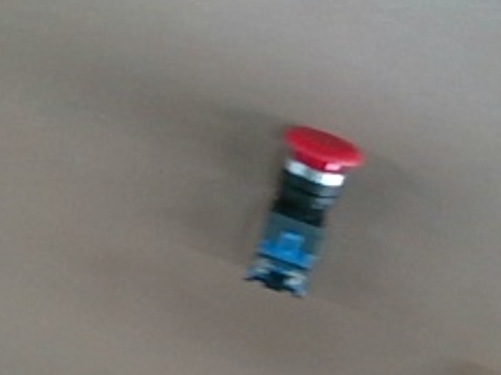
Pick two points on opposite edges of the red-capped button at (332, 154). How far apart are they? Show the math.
True size ≈ 3.7 cm
Edge pixels: (286, 139), (360, 164)
Size in pixels = √((360 − 286)² + (164 − 139)²) = 78 px
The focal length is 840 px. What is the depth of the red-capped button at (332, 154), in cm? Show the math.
Depth = focal length × true size ÷ size in pixels = 840 × 3.7 ÷ 78 = 39.8 cm
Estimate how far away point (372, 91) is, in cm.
41.7
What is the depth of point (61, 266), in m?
0.453
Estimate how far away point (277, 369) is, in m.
0.456
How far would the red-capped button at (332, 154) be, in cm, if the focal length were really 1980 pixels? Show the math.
Depth = focal length × true size ÷ size in pixels = 1980 × 3.7 ÷ 78 = 93.9 cm
